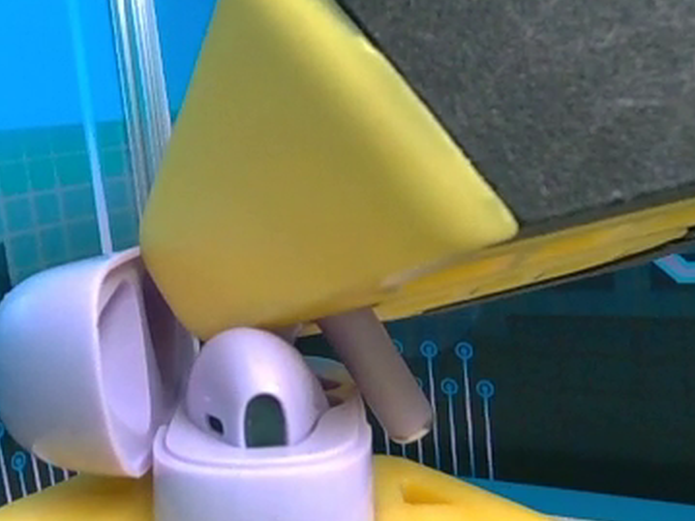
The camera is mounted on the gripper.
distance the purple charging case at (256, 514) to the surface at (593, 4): 5cm
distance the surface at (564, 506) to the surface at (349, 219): 73cm
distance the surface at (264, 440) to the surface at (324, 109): 3cm
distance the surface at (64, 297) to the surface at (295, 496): 3cm
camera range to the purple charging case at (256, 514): 6cm
